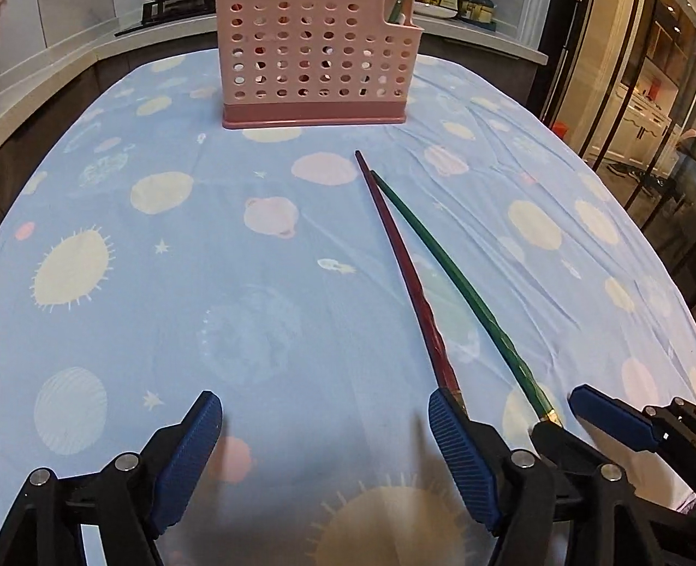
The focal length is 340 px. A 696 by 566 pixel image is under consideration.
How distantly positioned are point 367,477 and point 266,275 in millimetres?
114

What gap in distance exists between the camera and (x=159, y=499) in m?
0.059

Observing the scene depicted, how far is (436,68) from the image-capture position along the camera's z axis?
50.5cm

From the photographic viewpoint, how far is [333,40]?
0.233m

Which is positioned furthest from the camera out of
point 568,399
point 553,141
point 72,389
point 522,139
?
point 553,141

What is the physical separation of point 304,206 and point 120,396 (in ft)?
0.516

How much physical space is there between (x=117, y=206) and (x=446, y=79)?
0.511 m

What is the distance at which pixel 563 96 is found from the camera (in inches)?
33.17

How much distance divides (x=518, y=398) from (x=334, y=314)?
0.342 feet

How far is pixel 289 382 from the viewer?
0.142m

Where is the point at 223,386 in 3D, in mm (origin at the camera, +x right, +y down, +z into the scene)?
(-55, 45, 136)

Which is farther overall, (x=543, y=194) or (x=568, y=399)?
(x=543, y=194)

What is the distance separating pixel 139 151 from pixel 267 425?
26.9cm

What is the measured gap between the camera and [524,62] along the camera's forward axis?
32.17 inches

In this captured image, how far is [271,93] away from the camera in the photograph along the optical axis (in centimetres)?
26.4

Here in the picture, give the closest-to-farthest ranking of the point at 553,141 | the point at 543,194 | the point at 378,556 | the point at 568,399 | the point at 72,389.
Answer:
the point at 378,556, the point at 72,389, the point at 568,399, the point at 543,194, the point at 553,141

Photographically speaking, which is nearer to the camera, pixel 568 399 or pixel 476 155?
pixel 568 399

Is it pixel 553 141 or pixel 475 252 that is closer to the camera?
pixel 475 252

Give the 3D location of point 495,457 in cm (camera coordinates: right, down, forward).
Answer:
(4.1, 4.6, 7.5)

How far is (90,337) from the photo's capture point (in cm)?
13.8

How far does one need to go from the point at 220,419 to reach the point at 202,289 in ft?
0.245

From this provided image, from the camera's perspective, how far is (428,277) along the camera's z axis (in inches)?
7.46

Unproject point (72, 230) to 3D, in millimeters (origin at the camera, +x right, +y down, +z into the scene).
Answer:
(-199, -42, 182)
